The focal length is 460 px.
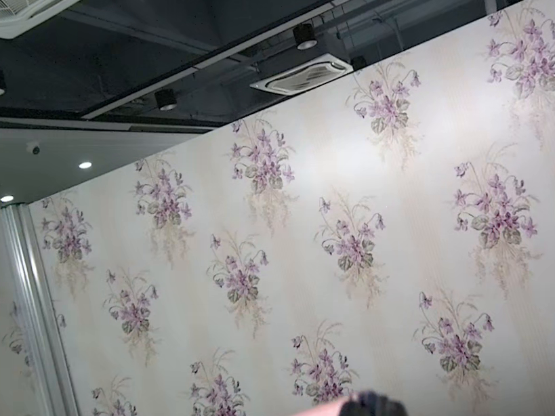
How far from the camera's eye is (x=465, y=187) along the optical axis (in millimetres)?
669

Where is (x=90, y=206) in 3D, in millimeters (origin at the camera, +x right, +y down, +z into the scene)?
(-350, -9, 968)

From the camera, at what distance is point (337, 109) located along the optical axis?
74.9 centimetres

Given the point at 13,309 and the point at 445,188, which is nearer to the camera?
the point at 445,188

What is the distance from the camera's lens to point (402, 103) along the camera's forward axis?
70.1 centimetres

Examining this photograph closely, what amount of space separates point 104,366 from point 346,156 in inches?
24.74

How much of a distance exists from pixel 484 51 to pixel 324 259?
1.338 feet

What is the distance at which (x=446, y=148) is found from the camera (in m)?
0.68

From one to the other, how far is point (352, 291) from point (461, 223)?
0.21 meters

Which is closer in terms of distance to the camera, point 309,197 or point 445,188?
point 445,188

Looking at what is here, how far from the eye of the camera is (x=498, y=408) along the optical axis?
0.69 m

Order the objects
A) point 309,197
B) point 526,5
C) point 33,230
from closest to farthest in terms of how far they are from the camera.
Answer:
point 526,5 < point 309,197 < point 33,230

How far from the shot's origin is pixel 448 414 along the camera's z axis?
72.0 centimetres

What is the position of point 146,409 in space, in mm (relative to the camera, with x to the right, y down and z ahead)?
(-237, 355, 969)

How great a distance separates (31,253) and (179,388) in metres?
0.39

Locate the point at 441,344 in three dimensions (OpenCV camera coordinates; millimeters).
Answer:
(266, 203, 713)

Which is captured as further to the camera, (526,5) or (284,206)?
(284,206)

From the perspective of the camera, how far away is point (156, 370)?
95.0cm

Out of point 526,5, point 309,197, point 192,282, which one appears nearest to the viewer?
point 526,5

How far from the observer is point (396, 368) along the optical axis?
750 mm

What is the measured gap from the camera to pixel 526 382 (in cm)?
66.2

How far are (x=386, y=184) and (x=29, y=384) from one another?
0.79 metres

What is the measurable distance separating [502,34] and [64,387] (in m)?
1.03
